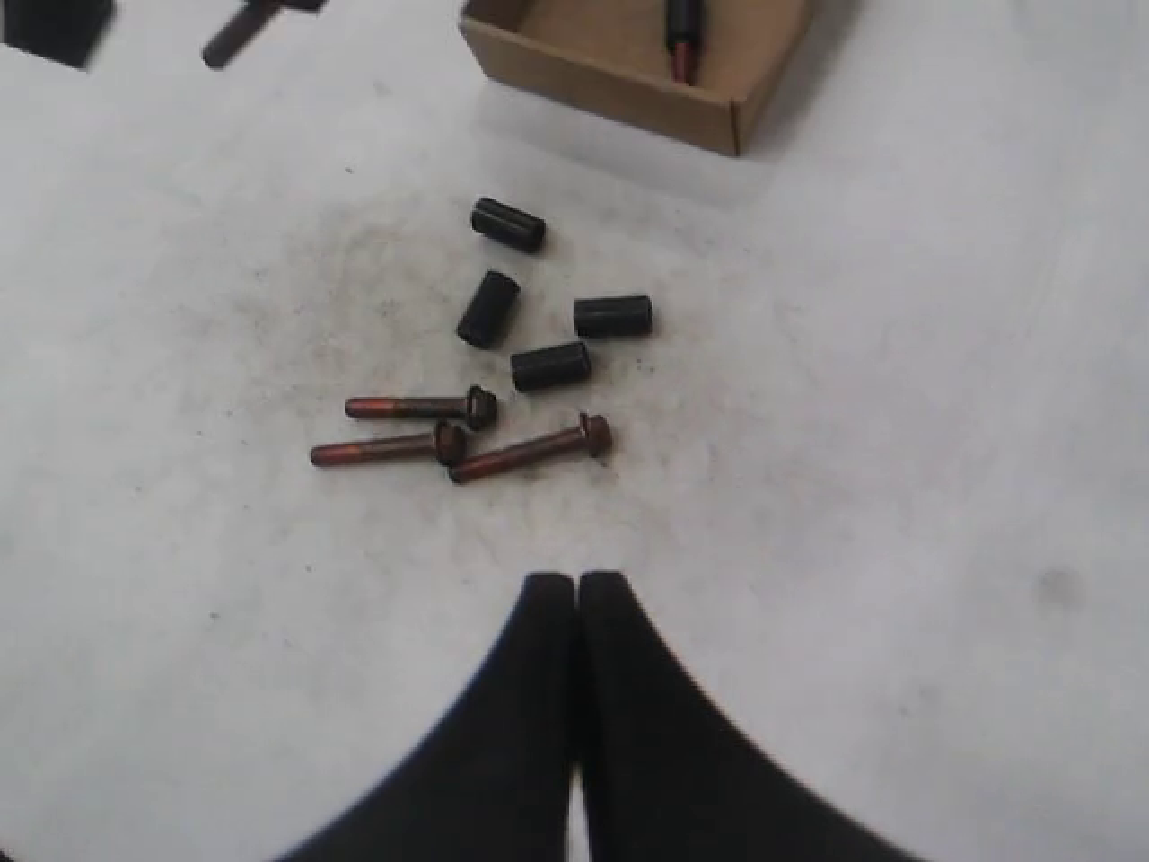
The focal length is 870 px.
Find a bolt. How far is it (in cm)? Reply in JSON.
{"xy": [593, 439], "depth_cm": 36.7}
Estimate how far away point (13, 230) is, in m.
0.51
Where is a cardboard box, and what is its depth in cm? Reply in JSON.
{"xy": [593, 54], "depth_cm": 45.4}
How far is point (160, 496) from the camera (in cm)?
42.1
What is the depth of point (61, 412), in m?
0.45
